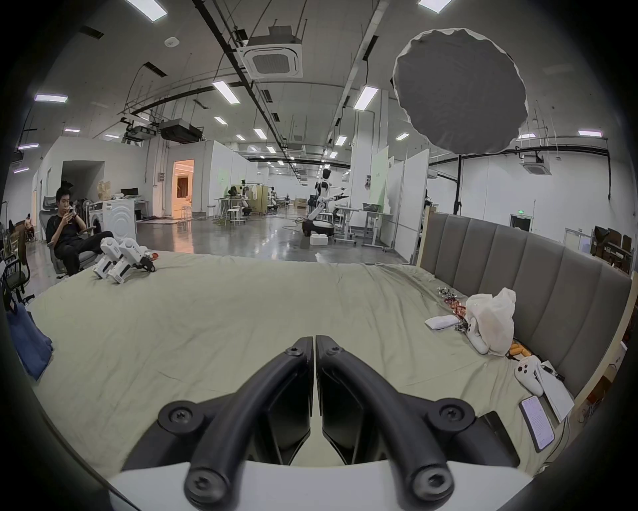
How long would a straight line from the surface at x=341, y=331 to the surface at x=190, y=237 be? approx. 4.12 metres
How far is the surface at x=234, y=148 from where the picture was taken? approx. 6.28 metres
If I drew a straight line from the surface at x=296, y=236 to the surface at x=225, y=342, how long would it be? approx. 3.85 metres
Along the viewing direction, how far away is the surface at x=341, y=331? approx. 0.47 metres
From where this photo was taken, how far away is the surface at x=378, y=179? approx. 3.74 metres
Find the depth of the surface at x=190, y=237. approx. 3.43 metres
What's the depth of the surface at x=225, y=342 in this frame? approx. 0.37 metres
